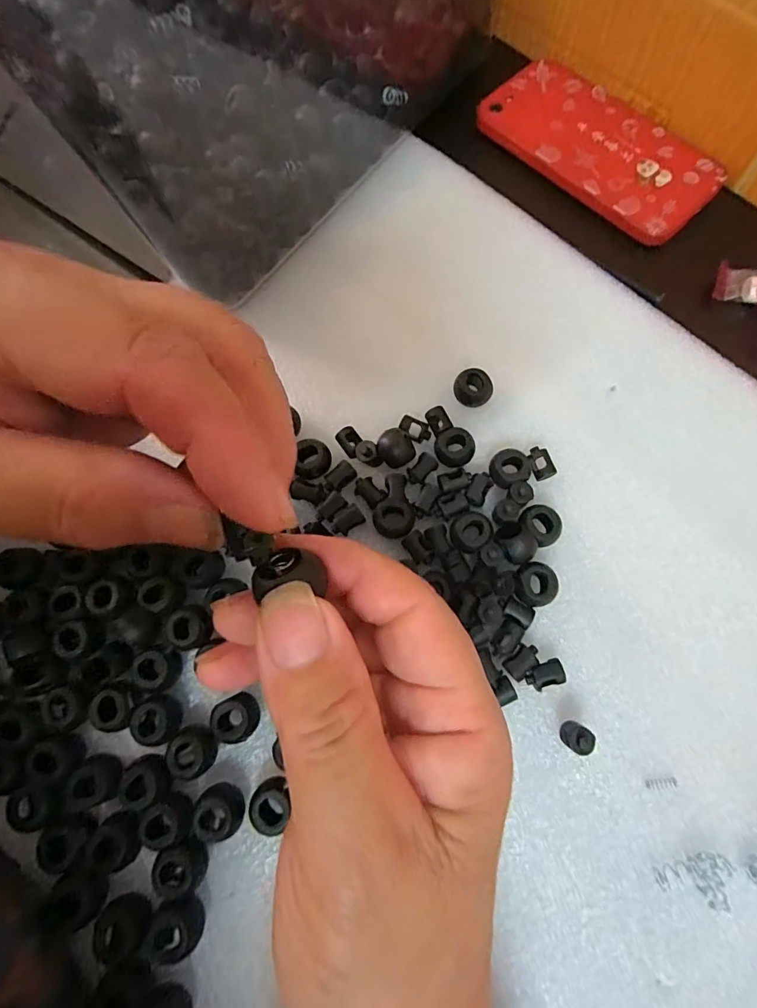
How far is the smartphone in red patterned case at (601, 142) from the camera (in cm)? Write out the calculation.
Opposite edges: (502, 83), (693, 216)
True size ≈ 13.8 cm
Apparent size = sqrt((693 - 502)^2 + (216 - 83)^2) = 233 px
Focal length ≈ 460 px
Distance from the camera = focal length * true size / apparent size = 460 * 13.8 / 233 = 27.2 cm
